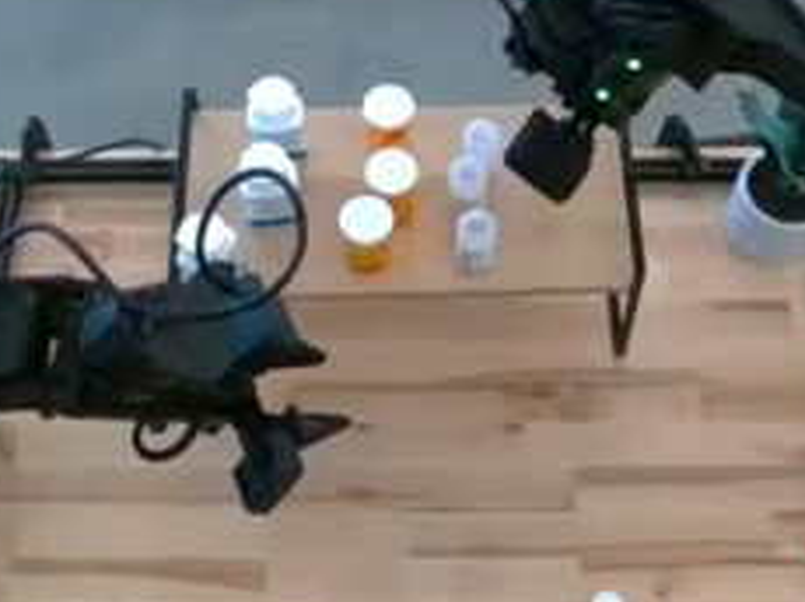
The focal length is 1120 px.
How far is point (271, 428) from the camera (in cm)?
73.6
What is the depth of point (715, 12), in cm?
68.5
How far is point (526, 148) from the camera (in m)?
0.84
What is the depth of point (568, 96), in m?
0.87
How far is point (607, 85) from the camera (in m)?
0.82
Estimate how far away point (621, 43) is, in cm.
78.6
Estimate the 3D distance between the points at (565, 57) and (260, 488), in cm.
38.9
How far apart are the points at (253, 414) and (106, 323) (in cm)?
15.3
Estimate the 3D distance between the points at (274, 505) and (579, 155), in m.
0.35
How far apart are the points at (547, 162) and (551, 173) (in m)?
0.008
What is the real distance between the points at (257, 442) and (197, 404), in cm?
4.8
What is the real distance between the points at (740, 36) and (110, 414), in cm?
46.1
